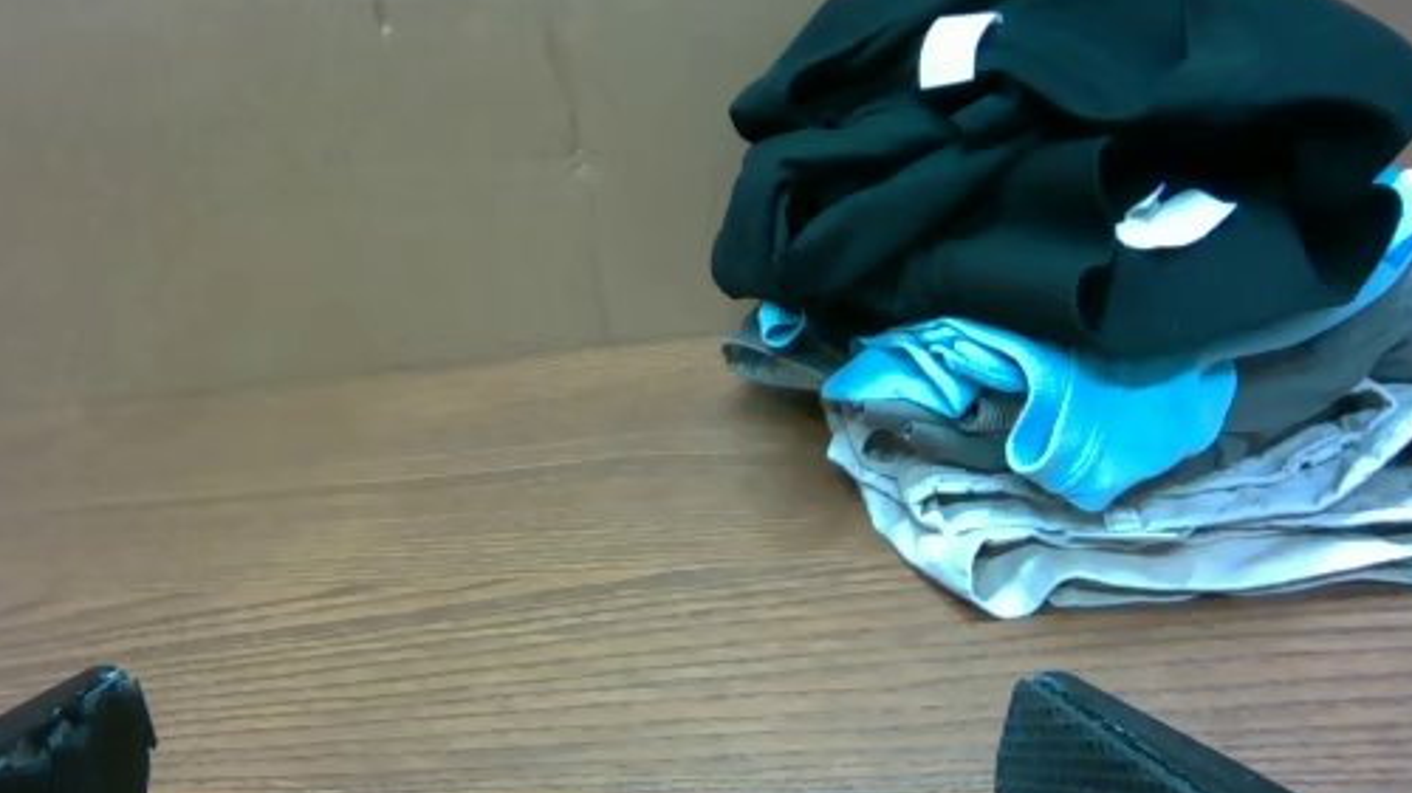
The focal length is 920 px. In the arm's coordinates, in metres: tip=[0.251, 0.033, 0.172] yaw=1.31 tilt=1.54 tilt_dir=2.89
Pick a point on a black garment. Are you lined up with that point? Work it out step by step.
Black garment: pixel (1181, 71)
Spot straight below the gripper: below the image
Offset right in the image ≈ 0.211 m
Offset up in the image ≈ 0.264 m
Image right, in the arm's axes = (cos(yaw), sin(yaw)) = (cos(1.31), sin(1.31)) = (0.258, 0.966)
Image up, in the arm's axes = (-sin(yaw), cos(yaw)) = (-0.966, 0.258)
Move = offset right × image right + offset up × image up = 0.211 × (0.258, 0.966) + 0.264 × (-0.966, 0.258) = (-0.201, 0.272) m
New position = tip + move = (0.251, 0.033) + (-0.201, 0.272) = (0.050, 0.305) m
Distance to move = √((-0.201)² + 0.272²) = 0.338 m
Lined up (within 0.02 m)? 0.338 ≥ 0.02, so no
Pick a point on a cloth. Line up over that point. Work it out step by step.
Cloth: pixel (1356, 500)
Spot straight below the gripper: below the image
Offset right in the image ≈ 0.250 m
Offset up in the image ≈ 0.202 m
Image right, in the arm's axes = (cos(yaw), sin(yaw)) = (cos(1.31), sin(1.31)) = (0.258, 0.966)
Image up, in the arm's axes = (-sin(yaw), cos(yaw)) = (-0.966, 0.258)
Move = offset right × image right + offset up × image up = 0.250 × (0.258, 0.966) + 0.202 × (-0.966, 0.258) = (-0.131, 0.294) m
New position = tip + move = (0.251, 0.033) + (-0.131, 0.294) = (0.120, 0.327) m
Distance to move = √((-0.131)² + 0.294²) = 0.322 m
Lined up before the move (within 0.02 m)? 0.322 ≥ 0.02, so no
